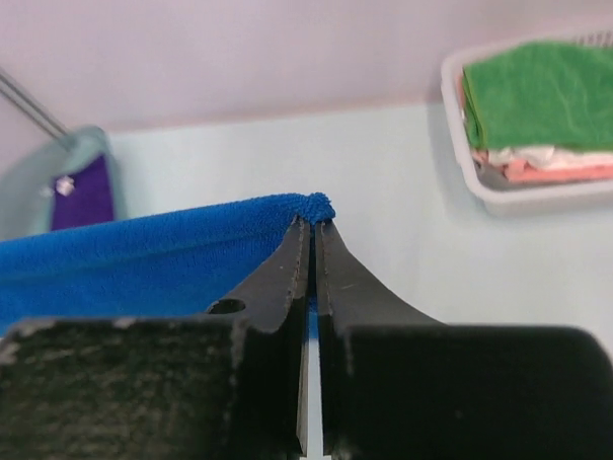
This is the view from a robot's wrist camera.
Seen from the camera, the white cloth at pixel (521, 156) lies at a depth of 49 cm.
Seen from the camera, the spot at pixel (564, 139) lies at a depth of 48 cm.
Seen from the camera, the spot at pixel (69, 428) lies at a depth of 4 cm.
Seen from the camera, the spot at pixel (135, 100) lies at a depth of 71 cm.
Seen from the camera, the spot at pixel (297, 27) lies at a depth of 57 cm.
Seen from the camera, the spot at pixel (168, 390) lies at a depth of 4 cm.
